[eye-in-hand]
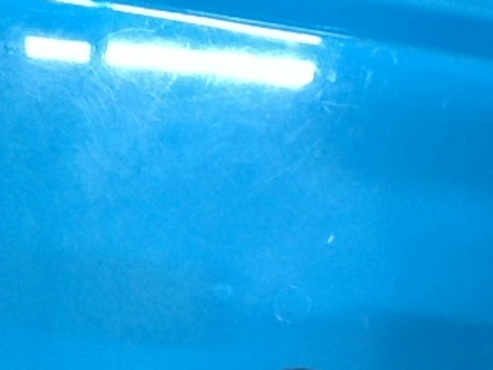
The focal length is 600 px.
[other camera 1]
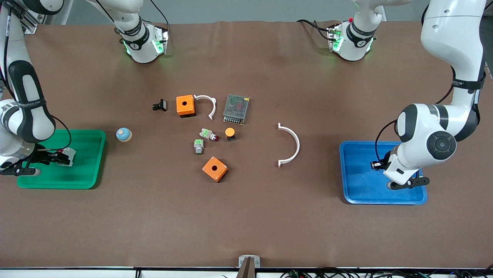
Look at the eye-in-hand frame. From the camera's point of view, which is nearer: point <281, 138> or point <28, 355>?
point <281, 138>
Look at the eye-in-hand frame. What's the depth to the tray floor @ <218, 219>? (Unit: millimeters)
248 millimeters
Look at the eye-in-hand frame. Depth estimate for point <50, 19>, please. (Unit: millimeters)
251 millimeters
